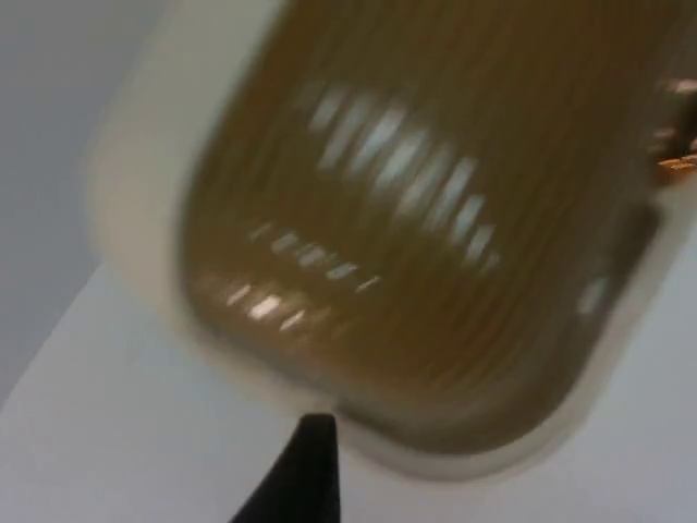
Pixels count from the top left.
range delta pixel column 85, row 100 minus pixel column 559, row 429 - 11.3 cm.
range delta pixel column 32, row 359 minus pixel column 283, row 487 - 46.3 cm.
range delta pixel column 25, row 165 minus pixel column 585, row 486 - 12.1 cm.
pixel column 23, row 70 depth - 44.5 cm.
